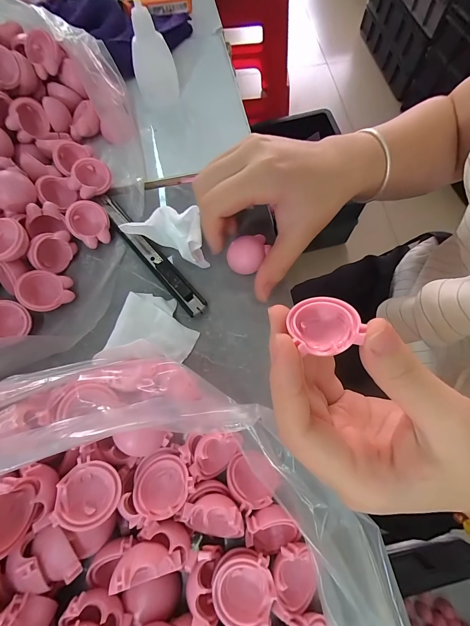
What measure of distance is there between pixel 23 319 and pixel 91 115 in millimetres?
183

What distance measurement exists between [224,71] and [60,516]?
1.237ft

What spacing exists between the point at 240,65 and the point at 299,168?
1549mm

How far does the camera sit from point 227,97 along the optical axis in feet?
0.925

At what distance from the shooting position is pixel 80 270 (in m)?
0.223

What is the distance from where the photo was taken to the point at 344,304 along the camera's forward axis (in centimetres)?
12.8

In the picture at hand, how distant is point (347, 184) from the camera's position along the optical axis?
20.9cm

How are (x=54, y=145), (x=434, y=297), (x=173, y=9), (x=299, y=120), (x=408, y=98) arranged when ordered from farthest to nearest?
(x=408, y=98), (x=299, y=120), (x=173, y=9), (x=54, y=145), (x=434, y=297)

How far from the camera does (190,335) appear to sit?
20.3 centimetres

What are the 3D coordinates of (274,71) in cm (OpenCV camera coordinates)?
(17.4, -107.1, 127.7)

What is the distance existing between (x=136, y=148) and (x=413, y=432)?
291mm

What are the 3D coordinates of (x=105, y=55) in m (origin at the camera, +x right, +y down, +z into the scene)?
(-0.117, -0.233, 0.260)

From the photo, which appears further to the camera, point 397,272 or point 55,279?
point 397,272

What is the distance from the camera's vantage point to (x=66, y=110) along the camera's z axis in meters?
0.258

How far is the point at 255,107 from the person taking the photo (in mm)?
1121

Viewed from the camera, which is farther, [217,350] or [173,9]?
[173,9]

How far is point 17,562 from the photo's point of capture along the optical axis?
0.421 feet

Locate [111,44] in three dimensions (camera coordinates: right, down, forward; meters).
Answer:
(-0.113, -0.246, 0.264)

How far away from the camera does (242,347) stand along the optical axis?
0.656 ft

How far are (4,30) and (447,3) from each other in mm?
1528

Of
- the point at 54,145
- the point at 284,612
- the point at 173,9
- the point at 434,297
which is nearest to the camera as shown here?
the point at 284,612

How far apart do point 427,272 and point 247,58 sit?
1475 mm
